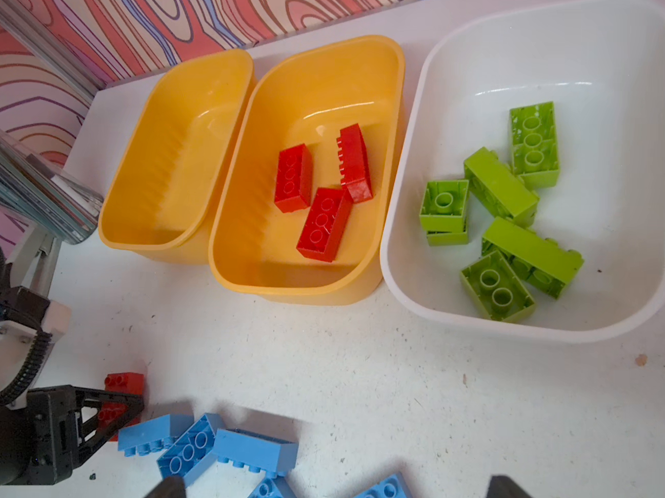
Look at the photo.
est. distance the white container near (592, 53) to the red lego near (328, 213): 0.24 m
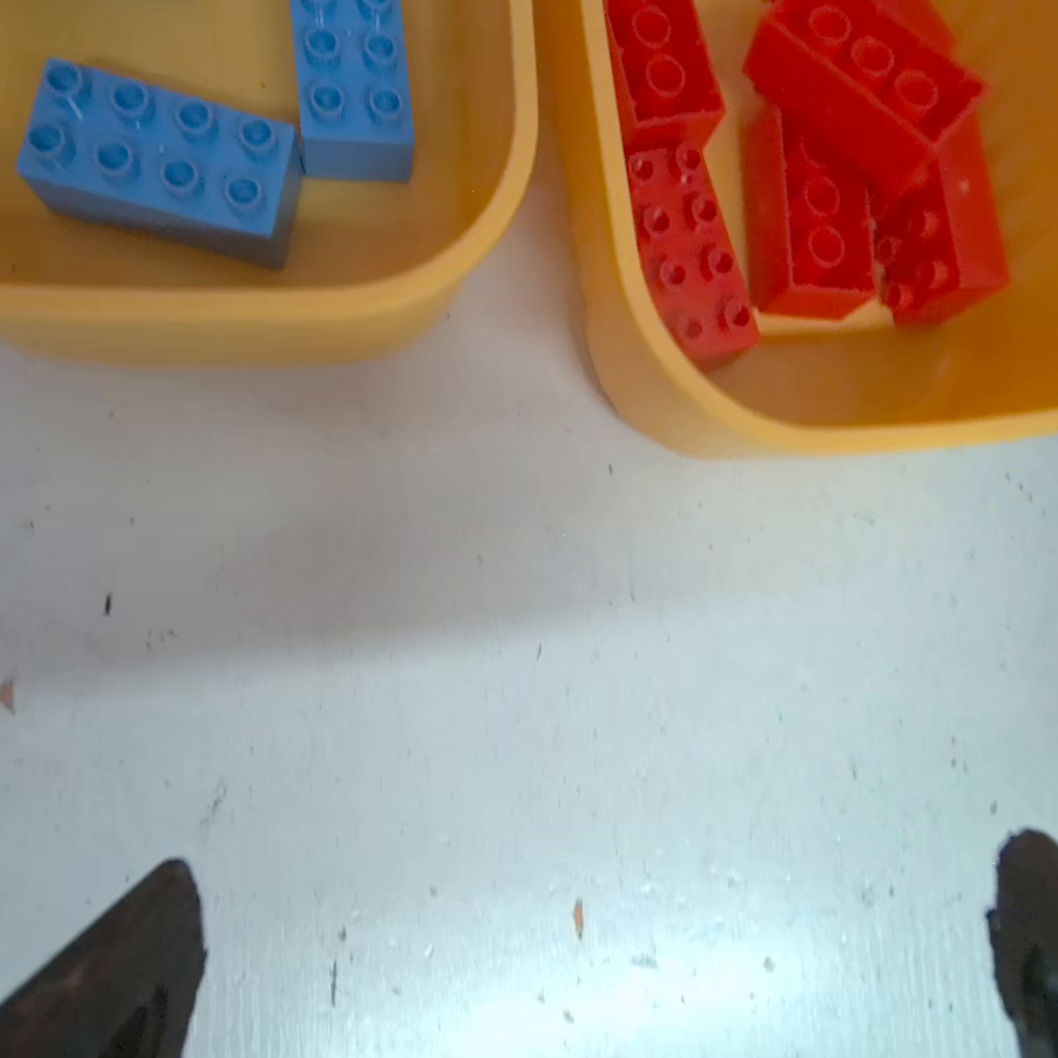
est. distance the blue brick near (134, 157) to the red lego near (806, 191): 0.19 m
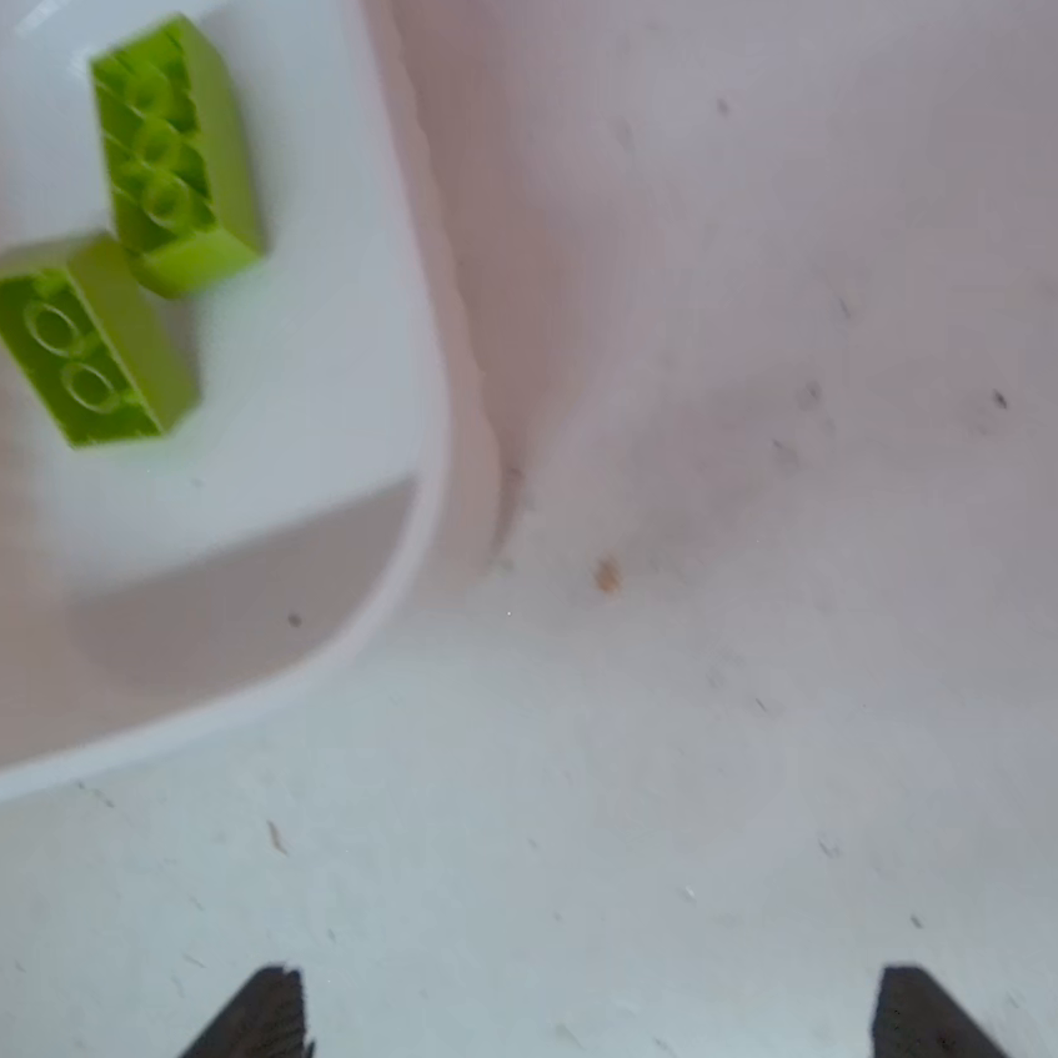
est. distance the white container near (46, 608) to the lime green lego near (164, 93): 0.14 m
